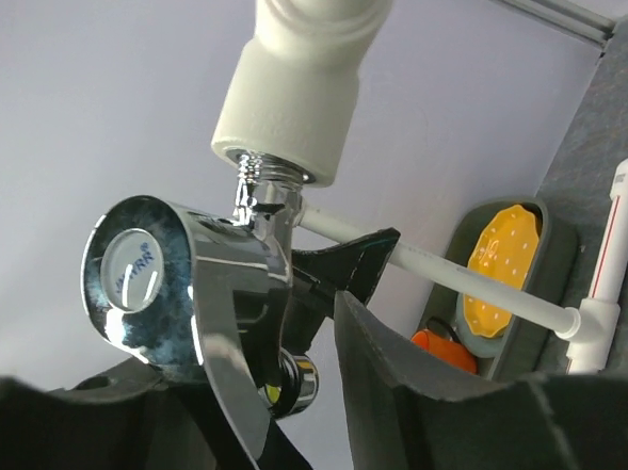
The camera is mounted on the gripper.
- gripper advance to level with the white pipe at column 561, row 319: 0.13 m.
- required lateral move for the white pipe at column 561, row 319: Right.
